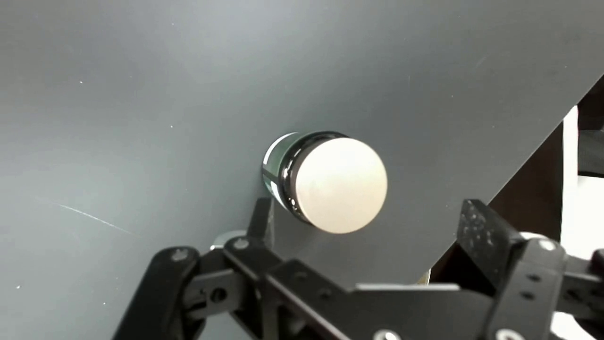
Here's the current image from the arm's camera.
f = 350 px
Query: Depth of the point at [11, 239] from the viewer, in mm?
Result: around 257 millimetres
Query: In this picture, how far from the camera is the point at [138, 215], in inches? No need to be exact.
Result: around 11 inches
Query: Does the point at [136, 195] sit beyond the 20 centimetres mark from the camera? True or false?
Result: true
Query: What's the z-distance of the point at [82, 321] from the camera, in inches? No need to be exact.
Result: around 11 inches
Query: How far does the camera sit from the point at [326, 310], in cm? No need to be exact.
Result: around 8 centimetres
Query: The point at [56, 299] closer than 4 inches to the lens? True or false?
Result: false
